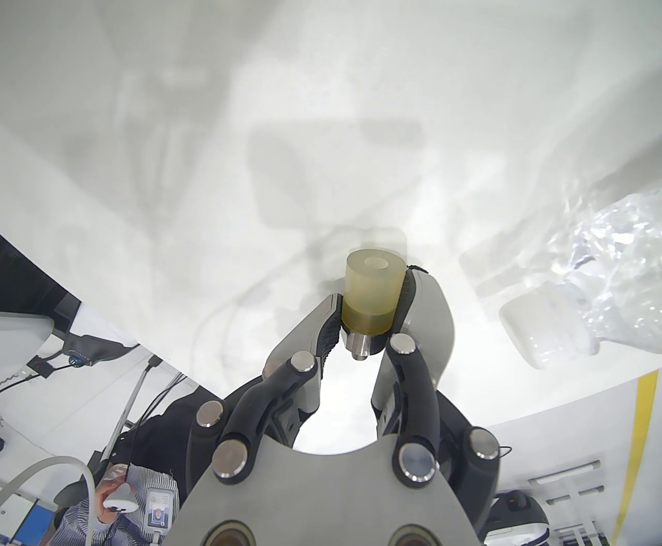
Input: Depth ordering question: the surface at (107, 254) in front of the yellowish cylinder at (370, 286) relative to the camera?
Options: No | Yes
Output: No
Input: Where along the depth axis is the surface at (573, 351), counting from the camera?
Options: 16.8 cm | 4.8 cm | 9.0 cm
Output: 9.0 cm
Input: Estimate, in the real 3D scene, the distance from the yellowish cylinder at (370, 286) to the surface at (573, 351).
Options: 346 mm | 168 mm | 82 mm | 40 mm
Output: 82 mm
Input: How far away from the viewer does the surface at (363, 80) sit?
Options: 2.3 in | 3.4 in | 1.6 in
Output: 3.4 in
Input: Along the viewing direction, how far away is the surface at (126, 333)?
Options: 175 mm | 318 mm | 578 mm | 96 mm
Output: 175 mm
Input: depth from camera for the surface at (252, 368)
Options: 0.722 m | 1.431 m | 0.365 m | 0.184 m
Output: 0.184 m
